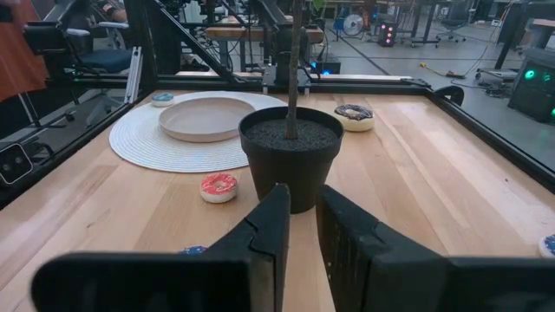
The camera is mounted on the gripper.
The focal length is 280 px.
1. Find the depth of point (475, 126). Use centimetres. Just the number.
54.9
2. From point (475, 126), how far is point (454, 174) (centimetres)? Just the number.
19.7
3. Please tell me the depth of point (256, 161) as seen from the camera. Use centimetres. Just the number.
30.2
4. What depth does the camera see point (294, 268) at (centimetres)? Just the number.
27.4
5. Pick the farther one: point (454, 174) or point (509, 118).
point (509, 118)
6. How far from the camera would you say point (463, 40) is (centimetres)? Just the number.
423.7
7. Is point (500, 121) less than 500 cm out from the lens?
yes
